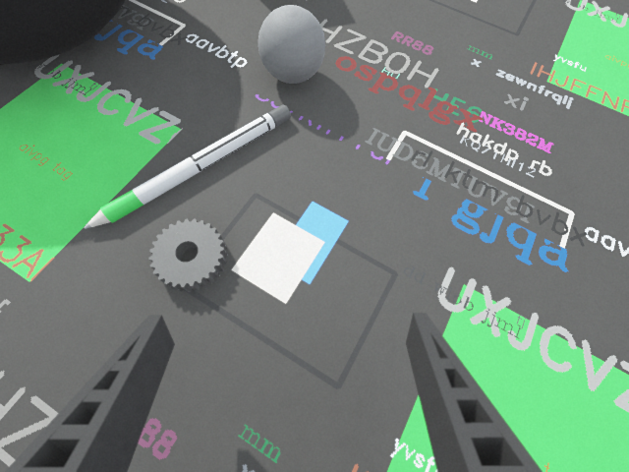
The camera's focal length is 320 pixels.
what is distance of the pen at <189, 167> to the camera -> Looking through the camera, the pen at <189, 167> is about 16.8 cm away.
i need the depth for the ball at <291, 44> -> Relative to the camera, the ball at <291, 44> sits at a depth of 17.3 cm.
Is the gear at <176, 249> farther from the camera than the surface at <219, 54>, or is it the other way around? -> Depth comparison of the gear at <176, 249> and the surface at <219, 54>: the farther is the surface at <219, 54>.
